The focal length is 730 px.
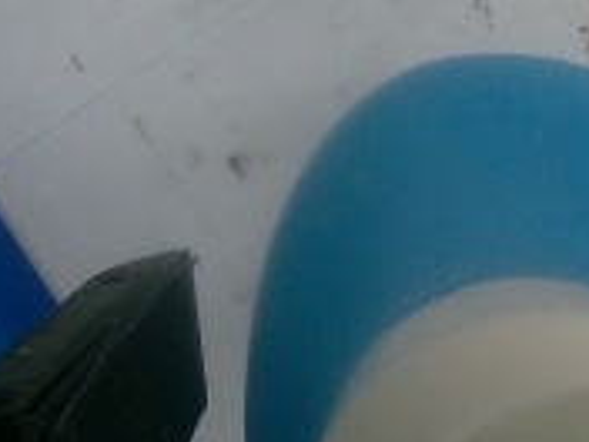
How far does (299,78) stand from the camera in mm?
229

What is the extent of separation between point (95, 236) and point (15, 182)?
0.098 feet

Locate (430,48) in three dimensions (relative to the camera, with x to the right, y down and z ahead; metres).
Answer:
(0.042, -0.053, 0.221)

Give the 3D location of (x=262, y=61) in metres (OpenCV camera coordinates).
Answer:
(-0.009, -0.049, 0.231)

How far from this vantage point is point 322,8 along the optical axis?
0.226m

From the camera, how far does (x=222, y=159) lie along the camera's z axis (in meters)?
0.237

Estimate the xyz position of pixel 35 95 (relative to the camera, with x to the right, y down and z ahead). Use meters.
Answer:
(-0.079, -0.039, 0.244)

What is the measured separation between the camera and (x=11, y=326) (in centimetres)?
22.3

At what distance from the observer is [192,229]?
241 millimetres

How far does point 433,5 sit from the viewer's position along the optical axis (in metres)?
0.220

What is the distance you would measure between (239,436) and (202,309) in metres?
0.045

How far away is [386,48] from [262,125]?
45mm

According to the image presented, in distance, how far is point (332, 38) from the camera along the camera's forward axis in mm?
226

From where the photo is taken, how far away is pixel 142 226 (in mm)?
244

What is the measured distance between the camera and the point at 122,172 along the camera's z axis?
9.55 inches

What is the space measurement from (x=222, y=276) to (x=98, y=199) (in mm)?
46
